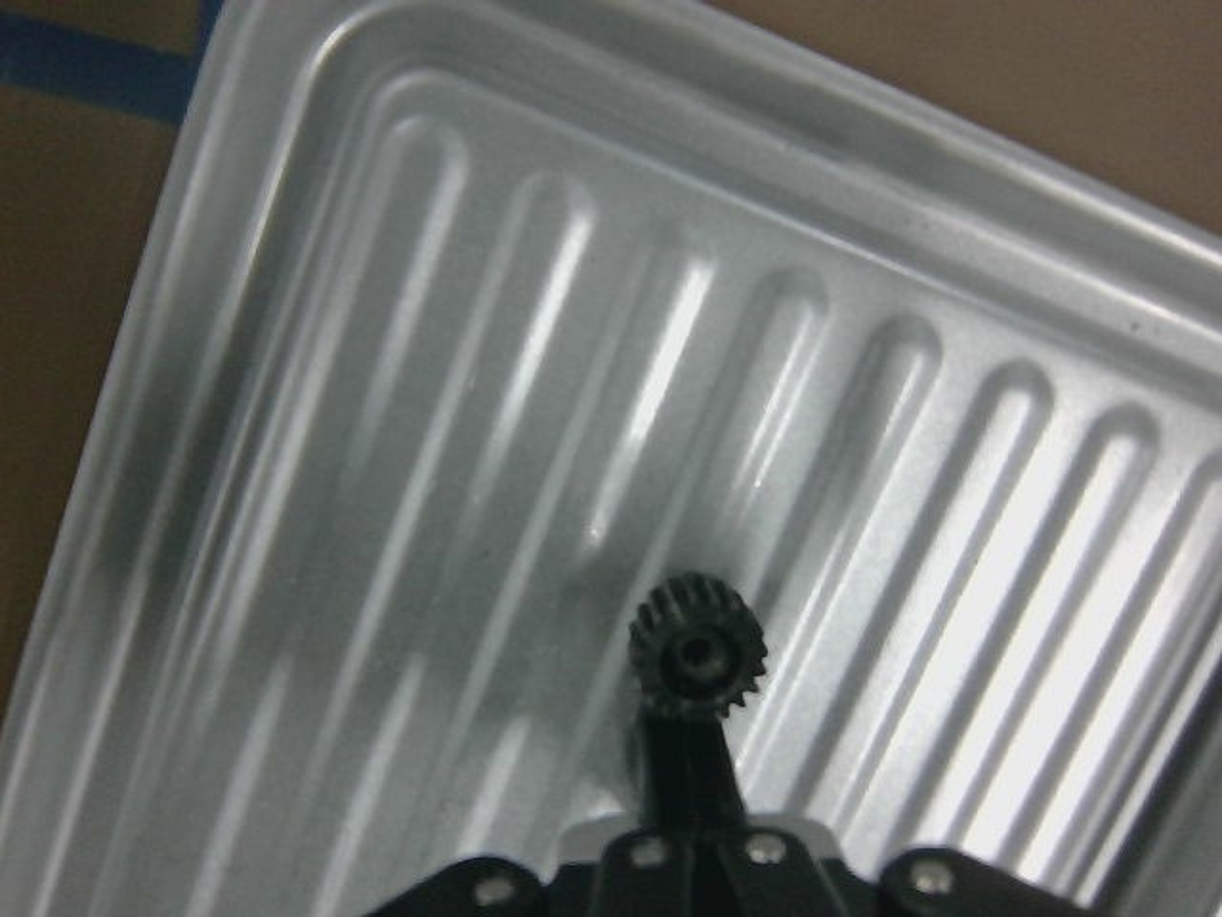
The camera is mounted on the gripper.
(1) I'm curious how wide the small black toothed bearing gear at (697,650) is. I need it in mm. A rough figure will do. Number only.
Solution: 22
(2) What's the z-distance of the small black toothed bearing gear at (697,650) from the camera, in mm? A rough figure will do. Number only.
Solution: 145
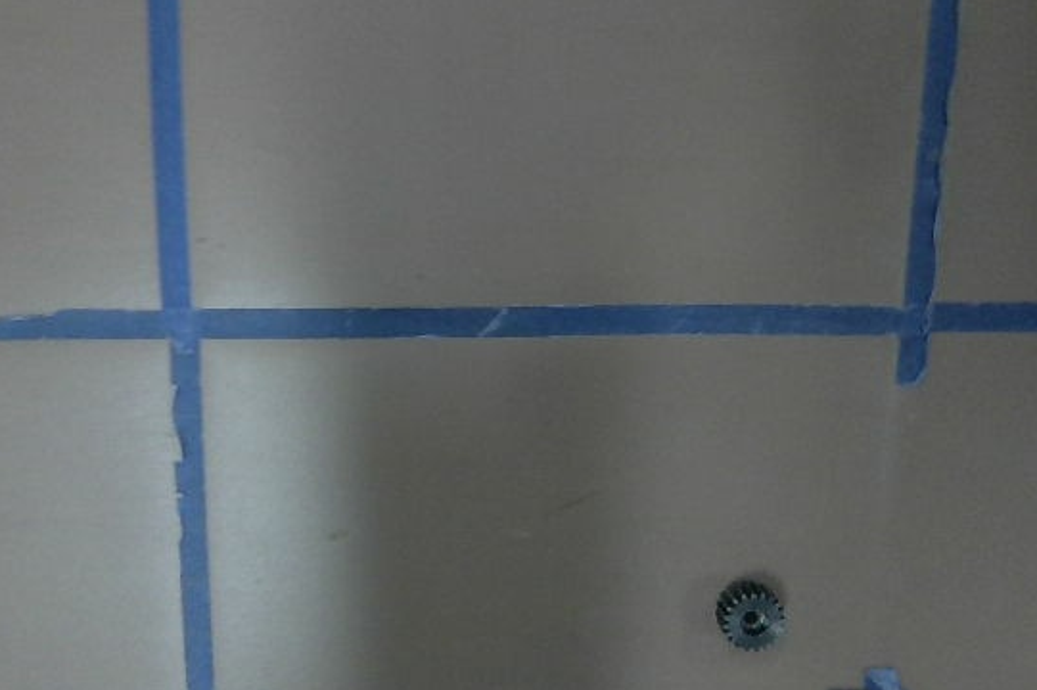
(3) What's the z-distance of the small black toothed bearing gear at (750,616) from the camera, in mm? A rough figure will do. Number only.
Solution: 310
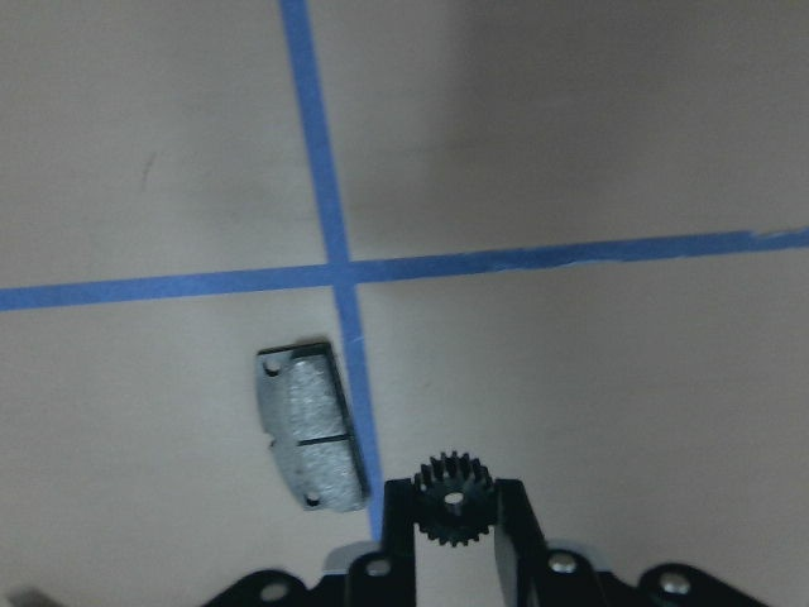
(4) What's the z-distance of the small black toothed bearing gear at (462,481) from the camera, in mm? A rough figure will do. Number only.
Solution: 148
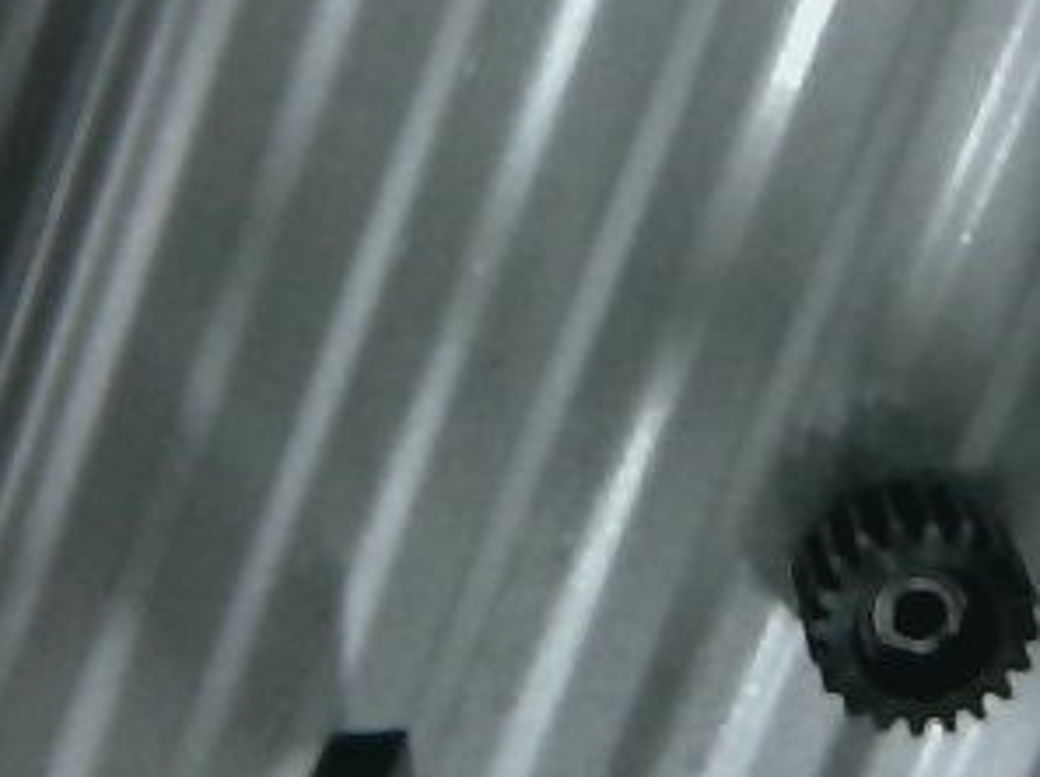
(5) What's the z-distance of the small black toothed bearing gear at (912,586) from the camera, in mm? A rough figure will do. Number only.
Solution: 152
